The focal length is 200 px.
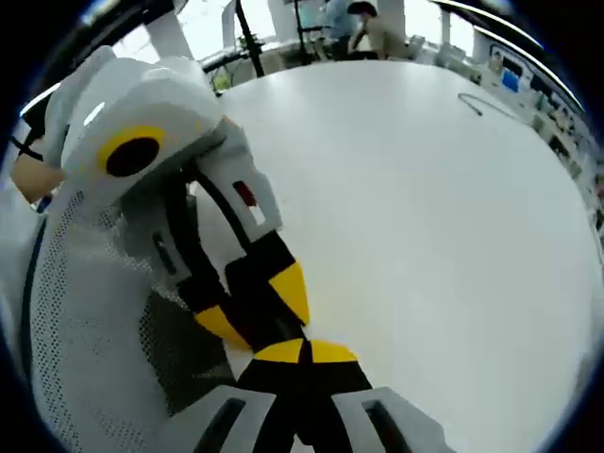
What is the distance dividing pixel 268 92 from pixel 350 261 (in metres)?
0.438

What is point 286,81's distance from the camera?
0.396 metres

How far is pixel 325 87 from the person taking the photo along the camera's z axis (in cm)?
33.8

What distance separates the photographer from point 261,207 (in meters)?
0.106

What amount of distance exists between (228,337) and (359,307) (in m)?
0.096

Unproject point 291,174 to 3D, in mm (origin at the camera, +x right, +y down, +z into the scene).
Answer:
(-13, -77, 213)

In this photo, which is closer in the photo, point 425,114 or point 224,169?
point 224,169

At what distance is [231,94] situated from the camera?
1.368 ft

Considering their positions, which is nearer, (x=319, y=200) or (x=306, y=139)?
(x=319, y=200)

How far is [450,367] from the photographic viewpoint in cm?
10.1

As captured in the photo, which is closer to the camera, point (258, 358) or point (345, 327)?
point (258, 358)

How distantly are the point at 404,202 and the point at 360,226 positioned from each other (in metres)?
0.055

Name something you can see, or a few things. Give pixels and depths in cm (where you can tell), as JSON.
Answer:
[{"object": "thin cable", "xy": [479, 112]}, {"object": "wide white table", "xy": [425, 236], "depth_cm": 15.6}, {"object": "dark remote", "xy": [262, 307], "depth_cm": 13.4}]

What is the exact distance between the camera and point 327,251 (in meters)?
0.164

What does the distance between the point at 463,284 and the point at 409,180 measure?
0.121 meters

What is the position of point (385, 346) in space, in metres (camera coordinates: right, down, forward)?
(0.060, 0.075, 0.123)

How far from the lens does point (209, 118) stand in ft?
0.212

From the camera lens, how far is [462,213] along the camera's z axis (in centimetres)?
15.9
